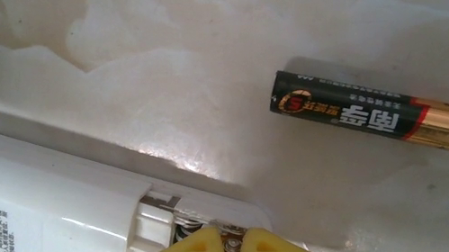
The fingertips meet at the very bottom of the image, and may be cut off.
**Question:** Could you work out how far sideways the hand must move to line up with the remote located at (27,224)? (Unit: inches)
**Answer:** 2.2 left

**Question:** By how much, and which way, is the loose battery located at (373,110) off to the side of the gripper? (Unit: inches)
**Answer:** 1.2 right

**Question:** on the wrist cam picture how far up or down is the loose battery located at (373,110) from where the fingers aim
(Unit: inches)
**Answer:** 1.6 up

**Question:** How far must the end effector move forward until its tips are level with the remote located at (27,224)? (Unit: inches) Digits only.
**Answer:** 0.3

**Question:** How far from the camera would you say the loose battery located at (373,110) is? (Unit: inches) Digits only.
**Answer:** 3.0

